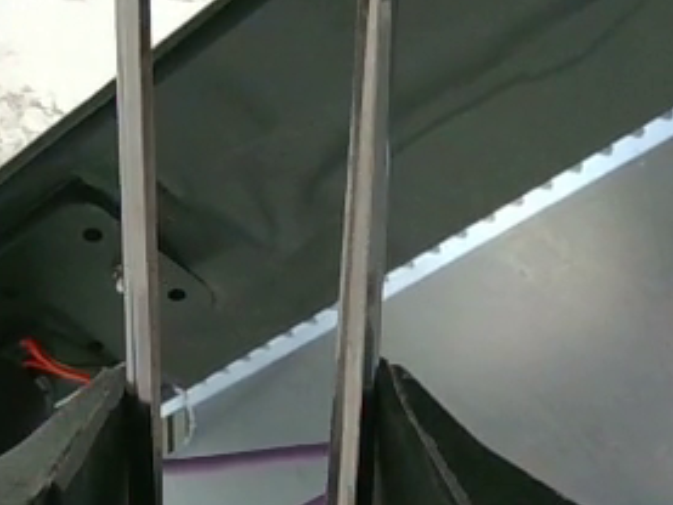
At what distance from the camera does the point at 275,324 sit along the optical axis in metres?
0.35

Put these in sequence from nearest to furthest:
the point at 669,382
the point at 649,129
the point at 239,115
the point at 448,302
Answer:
the point at 239,115 < the point at 649,129 < the point at 448,302 < the point at 669,382

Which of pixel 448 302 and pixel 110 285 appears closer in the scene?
pixel 110 285

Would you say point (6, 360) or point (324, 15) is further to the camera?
point (6, 360)

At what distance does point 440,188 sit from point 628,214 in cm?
7.2

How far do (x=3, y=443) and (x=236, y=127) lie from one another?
0.419 ft

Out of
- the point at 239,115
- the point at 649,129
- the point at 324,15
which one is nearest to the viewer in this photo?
the point at 324,15

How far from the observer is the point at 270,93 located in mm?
280

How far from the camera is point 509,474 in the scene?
10.0cm

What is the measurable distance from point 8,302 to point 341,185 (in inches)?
4.72

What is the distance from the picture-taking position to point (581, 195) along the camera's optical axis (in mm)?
332

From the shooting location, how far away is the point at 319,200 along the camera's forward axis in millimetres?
312

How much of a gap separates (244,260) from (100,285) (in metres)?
0.05

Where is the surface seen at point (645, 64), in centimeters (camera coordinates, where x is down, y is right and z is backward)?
(-5.6, 9.2, -29.3)

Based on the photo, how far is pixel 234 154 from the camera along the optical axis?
11.59 inches

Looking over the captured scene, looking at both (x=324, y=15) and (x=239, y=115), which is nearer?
(x=324, y=15)

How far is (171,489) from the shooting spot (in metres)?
0.42

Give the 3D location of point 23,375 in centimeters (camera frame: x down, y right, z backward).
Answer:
(4.4, -11.1, -33.0)

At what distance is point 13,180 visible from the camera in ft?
0.96

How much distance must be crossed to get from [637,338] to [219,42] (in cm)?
22.4

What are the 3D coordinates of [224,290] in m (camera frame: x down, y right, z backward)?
(0.013, -0.040, -0.336)

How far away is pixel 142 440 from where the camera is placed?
130mm

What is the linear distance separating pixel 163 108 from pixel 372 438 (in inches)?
6.68
